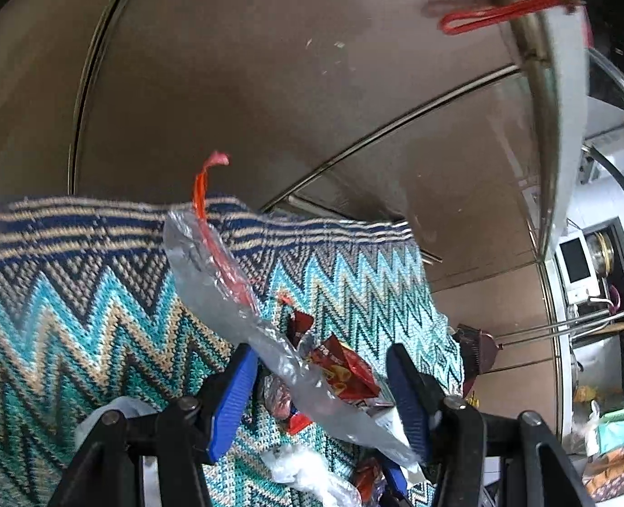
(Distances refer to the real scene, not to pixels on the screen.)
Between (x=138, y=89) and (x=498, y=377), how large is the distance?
1.469 meters

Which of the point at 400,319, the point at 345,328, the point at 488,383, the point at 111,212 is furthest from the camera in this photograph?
the point at 488,383

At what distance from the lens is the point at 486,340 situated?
84.7 centimetres

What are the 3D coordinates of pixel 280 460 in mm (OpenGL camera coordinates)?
(-21, -129, -139)

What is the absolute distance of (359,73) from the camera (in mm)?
186

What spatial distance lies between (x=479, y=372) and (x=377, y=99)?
113.7 centimetres

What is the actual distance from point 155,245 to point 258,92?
14.2cm

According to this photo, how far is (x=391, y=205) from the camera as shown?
40.9 cm

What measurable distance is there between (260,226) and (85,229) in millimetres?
135

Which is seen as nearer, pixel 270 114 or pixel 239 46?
pixel 239 46

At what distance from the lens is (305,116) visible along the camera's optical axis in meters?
0.231

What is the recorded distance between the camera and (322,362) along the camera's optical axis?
20.3cm

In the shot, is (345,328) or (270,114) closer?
(270,114)

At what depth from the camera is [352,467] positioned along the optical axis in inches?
8.40

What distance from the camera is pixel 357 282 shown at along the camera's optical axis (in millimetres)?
315

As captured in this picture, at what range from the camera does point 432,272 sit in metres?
0.880

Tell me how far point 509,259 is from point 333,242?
2.967 feet

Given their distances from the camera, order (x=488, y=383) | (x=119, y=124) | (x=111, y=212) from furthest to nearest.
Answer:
(x=488, y=383)
(x=119, y=124)
(x=111, y=212)

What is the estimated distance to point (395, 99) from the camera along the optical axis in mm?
214

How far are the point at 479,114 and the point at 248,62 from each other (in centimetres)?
22.2

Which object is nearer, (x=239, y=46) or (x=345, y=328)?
(x=239, y=46)

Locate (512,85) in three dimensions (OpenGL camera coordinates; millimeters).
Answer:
(184, 164, -175)

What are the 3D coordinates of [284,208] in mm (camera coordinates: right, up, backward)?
(-38, 61, -373)
